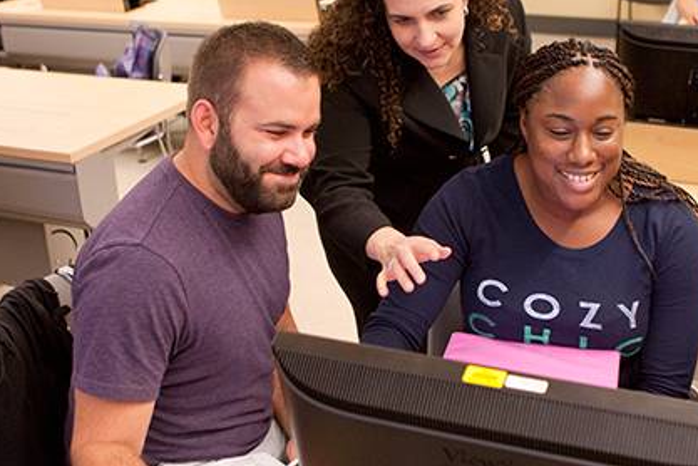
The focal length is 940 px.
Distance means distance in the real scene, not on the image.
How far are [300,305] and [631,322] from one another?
203 cm

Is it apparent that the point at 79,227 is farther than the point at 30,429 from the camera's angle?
Yes

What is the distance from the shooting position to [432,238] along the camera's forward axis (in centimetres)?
152

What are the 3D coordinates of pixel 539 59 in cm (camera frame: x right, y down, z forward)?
(29, -27, 142)

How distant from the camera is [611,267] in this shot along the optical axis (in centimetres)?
140

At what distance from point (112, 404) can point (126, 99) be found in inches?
77.2

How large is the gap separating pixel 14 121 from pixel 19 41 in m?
2.01

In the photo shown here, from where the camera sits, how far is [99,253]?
1.33 meters

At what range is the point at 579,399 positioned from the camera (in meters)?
0.76

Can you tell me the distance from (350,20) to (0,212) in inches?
63.7

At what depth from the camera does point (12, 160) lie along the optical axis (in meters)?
2.82

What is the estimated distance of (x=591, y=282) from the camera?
1.41m

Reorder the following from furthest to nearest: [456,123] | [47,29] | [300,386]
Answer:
1. [47,29]
2. [456,123]
3. [300,386]

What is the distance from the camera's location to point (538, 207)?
145 centimetres

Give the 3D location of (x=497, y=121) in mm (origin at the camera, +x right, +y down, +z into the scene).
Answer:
(295, -220, 1842)

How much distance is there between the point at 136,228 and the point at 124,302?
111mm

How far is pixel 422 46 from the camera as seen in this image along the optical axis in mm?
1654

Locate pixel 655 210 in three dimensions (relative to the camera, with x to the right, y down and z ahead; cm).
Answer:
(47, -3, 141)

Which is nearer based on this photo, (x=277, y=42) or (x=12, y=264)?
(x=277, y=42)

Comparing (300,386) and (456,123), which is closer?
(300,386)

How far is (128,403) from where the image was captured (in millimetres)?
1316

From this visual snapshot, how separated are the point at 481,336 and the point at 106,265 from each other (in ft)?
1.91

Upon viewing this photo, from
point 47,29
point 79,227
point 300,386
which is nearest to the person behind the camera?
point 300,386
